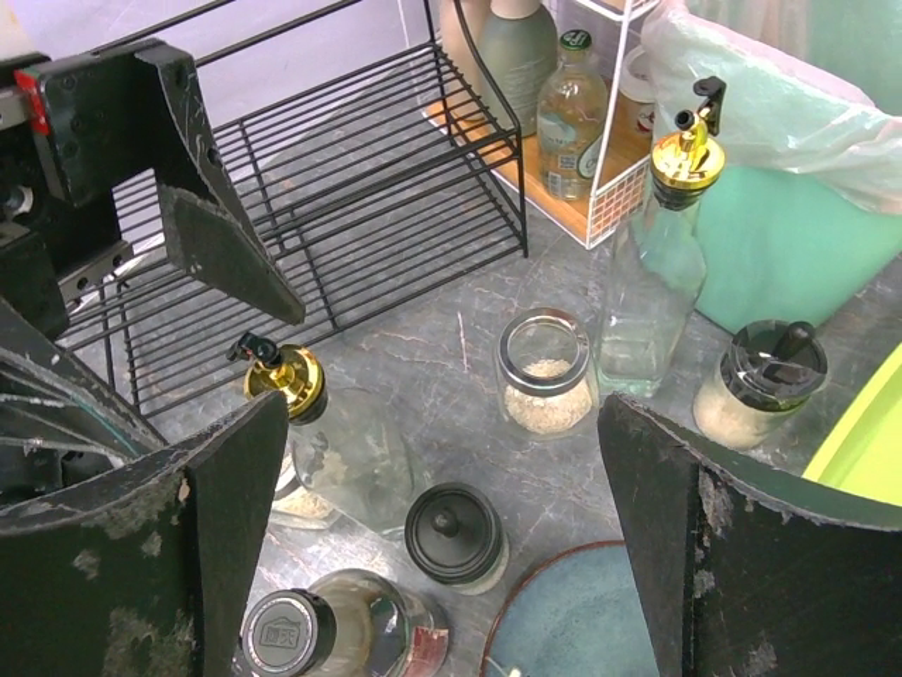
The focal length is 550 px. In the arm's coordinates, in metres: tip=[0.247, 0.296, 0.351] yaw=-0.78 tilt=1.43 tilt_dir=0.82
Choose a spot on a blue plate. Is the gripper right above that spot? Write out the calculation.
Blue plate: at (571, 624)
Going straight down, the gripper lands at: (499, 562)
Offset right in the picture ≈ 0.046 m
Offset up in the picture ≈ -0.033 m
Picture right, in the arm's axes = (cos(yaw), sin(yaw)) = (cos(-0.78), sin(-0.78)) = (0.711, -0.703)
Picture up, in the arm's axes = (-sin(yaw), cos(yaw)) = (0.703, 0.711)
Move = offset right × picture right + offset up × picture up = 0.046 × (0.711, -0.703) + (-0.033) × (0.703, 0.711) = (0.010, -0.056) m
New position = tip + move = (0.247, 0.296) + (0.010, -0.056) = (0.257, 0.240) m
Distance to move = √(0.010² + (-0.056)²) = 0.057 m
Lined up (within 0.02 m)? 0.057 ≥ 0.02, so no
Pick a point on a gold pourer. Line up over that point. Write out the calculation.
Gold pourer: at (289, 370)
Going straight down, the gripper lands at: (499, 562)
Offset right in the picture ≈ -0.076 m
Offset up in the picture ≈ 0.051 m
Picture right, in the arm's axes = (cos(yaw), sin(yaw)) = (cos(-0.78), sin(-0.78)) = (0.711, -0.703)
Picture up, in the arm's axes = (-sin(yaw), cos(yaw)) = (0.703, 0.711)
Move = offset right × picture right + offset up × picture up = -0.076 × (0.711, -0.703) + 0.051 × (0.703, 0.711) = (-0.018, 0.090) m
New position = tip + move = (0.247, 0.296) + (-0.018, 0.090) = (0.229, 0.386) m
Distance to move = √((-0.018)² + 0.090²) = 0.092 m
Lined up to begin with (within 0.02 m)? 0.092 ≥ 0.02, so no
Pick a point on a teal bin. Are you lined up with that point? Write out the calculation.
Teal bin: at (791, 247)
Going straight down, the gripper lands at: (499, 562)
Offset right in the picture ≈ 0.215 m
Offset up in the picture ≈ 0.183 m
Picture right, in the arm's axes = (cos(yaw), sin(yaw)) = (cos(-0.78), sin(-0.78)) = (0.711, -0.703)
Picture up, in the arm's axes = (-sin(yaw), cos(yaw)) = (0.703, 0.711)
Move = offset right × picture right + offset up × picture up = 0.215 × (0.711, -0.703) + 0.183 × (0.703, 0.711) = (0.282, -0.021) m
New position = tip + move = (0.247, 0.296) + (0.282, -0.021) = (0.529, 0.275) m
Distance to move = √(0.282² + (-0.021)²) = 0.283 m
Lined up (within 0.02 m)? 0.283 ≥ 0.02, so no
